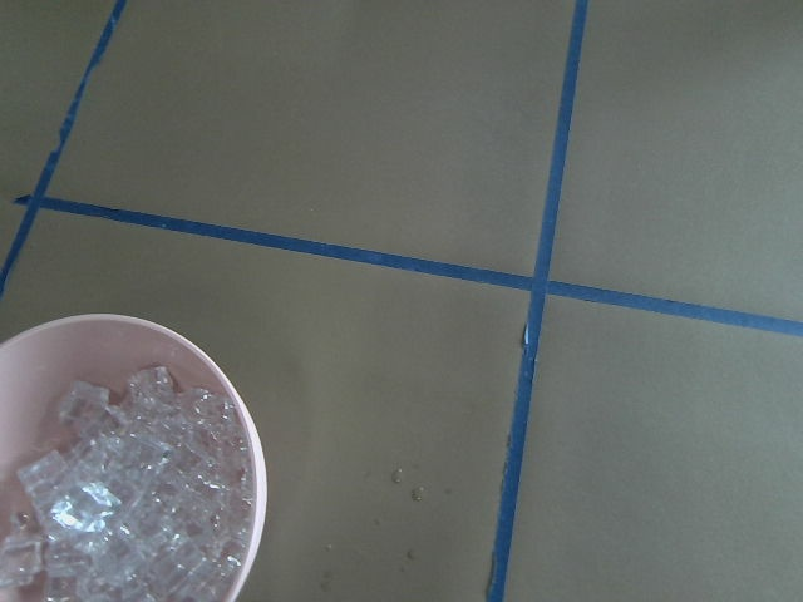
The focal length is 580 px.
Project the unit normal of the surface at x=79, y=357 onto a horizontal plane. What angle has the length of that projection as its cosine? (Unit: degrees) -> 16
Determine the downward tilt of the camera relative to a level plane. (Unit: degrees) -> 73
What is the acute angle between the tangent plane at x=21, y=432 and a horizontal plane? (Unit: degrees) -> 64
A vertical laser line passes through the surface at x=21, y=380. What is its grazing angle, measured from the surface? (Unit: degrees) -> 14
